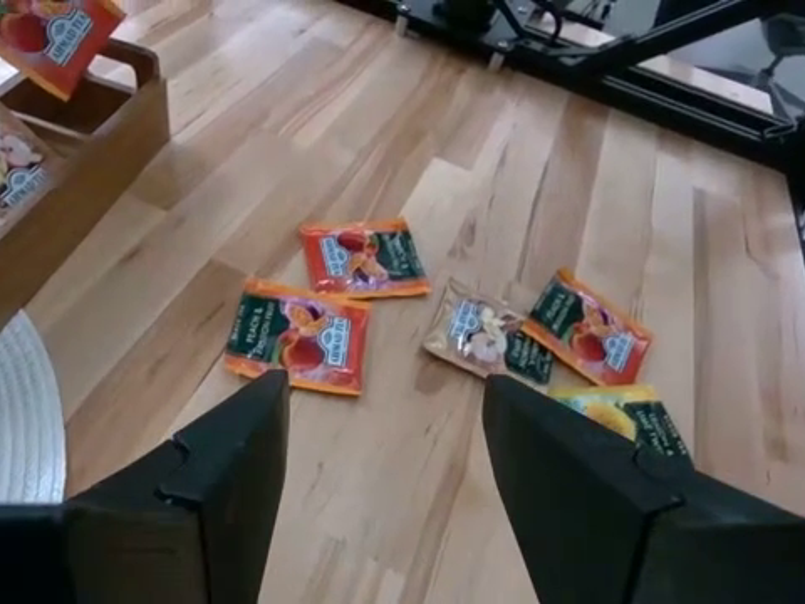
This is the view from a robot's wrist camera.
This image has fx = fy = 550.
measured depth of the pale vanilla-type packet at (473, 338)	12.9 in
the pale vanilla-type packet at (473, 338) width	3.0 in
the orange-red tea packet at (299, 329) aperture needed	2.9 in
